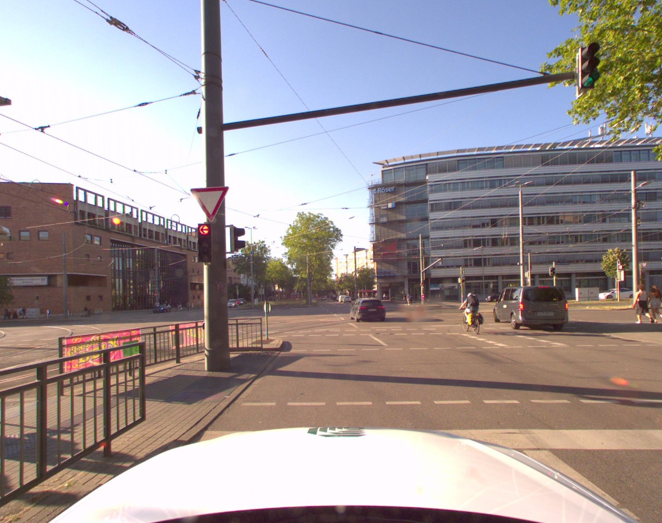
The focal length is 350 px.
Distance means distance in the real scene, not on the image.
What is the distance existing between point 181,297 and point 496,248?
213 feet

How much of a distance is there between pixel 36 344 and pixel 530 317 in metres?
20.6

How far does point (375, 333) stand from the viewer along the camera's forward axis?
14110 mm

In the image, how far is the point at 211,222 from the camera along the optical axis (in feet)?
25.0

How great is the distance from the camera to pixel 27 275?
5264 cm

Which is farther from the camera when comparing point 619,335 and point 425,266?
point 425,266

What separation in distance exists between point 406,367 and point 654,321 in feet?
49.9

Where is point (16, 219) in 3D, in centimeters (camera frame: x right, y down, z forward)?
(-4717, -619, 5311)

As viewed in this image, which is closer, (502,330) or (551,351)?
(551,351)

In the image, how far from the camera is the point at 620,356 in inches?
319

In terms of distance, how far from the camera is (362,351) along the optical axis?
9529mm

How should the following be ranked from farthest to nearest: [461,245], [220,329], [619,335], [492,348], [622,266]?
[461,245]
[622,266]
[619,335]
[492,348]
[220,329]

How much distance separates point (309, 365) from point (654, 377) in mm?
6565

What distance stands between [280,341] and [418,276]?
2111 inches

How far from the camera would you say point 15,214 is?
5325 cm

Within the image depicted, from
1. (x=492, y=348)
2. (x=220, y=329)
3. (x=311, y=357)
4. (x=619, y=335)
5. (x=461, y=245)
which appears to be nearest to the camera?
(x=220, y=329)

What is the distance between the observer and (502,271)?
191ft

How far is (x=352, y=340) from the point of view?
469 inches

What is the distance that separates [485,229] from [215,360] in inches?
2349

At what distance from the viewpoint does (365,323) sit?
19.3 metres

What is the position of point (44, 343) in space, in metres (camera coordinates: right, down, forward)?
(-12.22, 3.47, 14.58)

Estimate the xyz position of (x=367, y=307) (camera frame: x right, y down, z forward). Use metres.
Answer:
(2.10, 2.63, 19.88)

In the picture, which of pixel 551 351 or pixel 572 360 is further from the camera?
pixel 551 351
